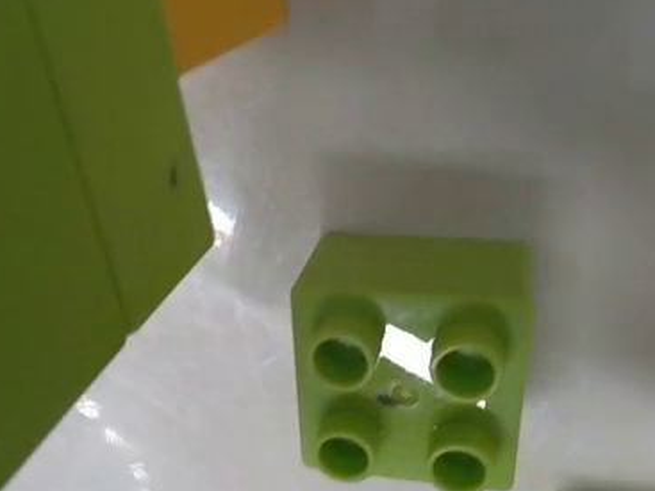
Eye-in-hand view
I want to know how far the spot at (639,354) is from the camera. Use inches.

4.2 inches.

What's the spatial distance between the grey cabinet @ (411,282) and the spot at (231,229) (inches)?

Not found.

